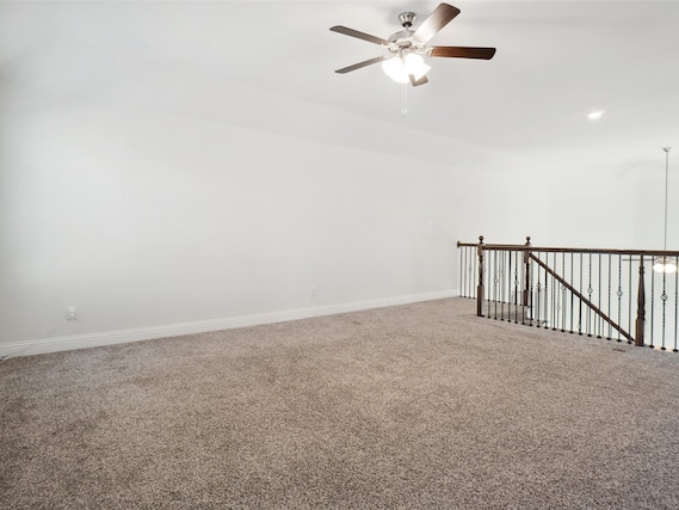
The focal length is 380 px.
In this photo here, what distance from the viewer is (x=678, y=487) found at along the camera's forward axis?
158cm

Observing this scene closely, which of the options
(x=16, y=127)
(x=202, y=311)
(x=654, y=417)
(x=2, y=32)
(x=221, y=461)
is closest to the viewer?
(x=221, y=461)

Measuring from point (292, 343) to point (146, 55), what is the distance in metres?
2.87

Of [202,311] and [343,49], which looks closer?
[343,49]

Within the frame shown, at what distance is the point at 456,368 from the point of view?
3.04 meters

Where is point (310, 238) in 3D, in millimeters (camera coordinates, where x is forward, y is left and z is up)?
(5113, 385, 226)

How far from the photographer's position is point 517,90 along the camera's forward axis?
12.9 ft

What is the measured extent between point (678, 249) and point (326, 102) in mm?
7211

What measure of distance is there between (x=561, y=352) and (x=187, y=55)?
4.17m

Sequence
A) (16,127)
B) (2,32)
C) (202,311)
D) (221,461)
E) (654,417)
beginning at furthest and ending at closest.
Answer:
(202,311), (16,127), (2,32), (654,417), (221,461)

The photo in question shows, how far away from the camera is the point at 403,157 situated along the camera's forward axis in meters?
6.05

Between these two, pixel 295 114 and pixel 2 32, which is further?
pixel 295 114

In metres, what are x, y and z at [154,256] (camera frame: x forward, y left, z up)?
(3.99, 1.94, -0.01)

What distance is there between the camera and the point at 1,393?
2.62 meters

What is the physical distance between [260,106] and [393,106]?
5.08ft

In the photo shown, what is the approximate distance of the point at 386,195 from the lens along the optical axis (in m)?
5.88

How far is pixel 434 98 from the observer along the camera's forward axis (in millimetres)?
4212

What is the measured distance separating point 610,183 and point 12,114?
9.64m

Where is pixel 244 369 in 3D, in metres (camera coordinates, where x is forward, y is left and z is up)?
(3.08, 0.77, -0.93)

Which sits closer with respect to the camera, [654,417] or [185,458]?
[185,458]

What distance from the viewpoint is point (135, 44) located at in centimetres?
300

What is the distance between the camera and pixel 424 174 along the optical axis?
20.8 ft

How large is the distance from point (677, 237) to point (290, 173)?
24.0 feet
